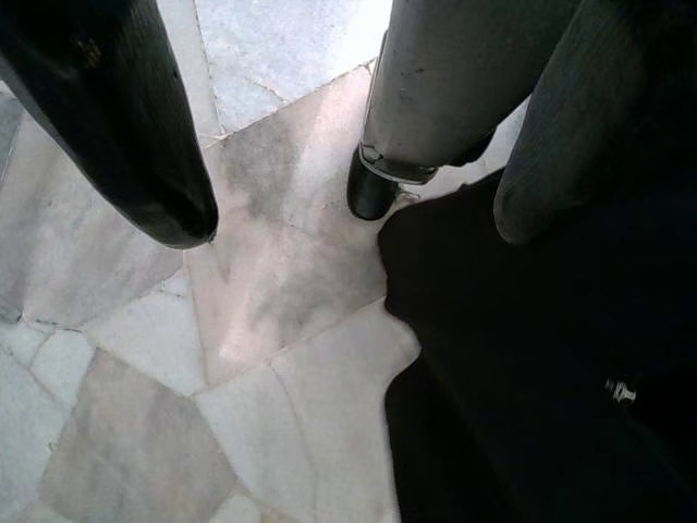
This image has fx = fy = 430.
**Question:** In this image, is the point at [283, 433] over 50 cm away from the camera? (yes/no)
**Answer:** Yes.

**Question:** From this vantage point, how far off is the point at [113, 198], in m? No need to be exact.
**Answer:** That's 0.07 m.

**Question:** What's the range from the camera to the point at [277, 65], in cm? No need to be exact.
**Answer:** Depth: 60 cm.

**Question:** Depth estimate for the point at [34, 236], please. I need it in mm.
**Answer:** Estimated at 610 mm.

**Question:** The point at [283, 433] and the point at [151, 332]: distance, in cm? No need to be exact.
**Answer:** It comes to 24 cm.

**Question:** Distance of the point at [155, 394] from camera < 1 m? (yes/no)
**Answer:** Yes.

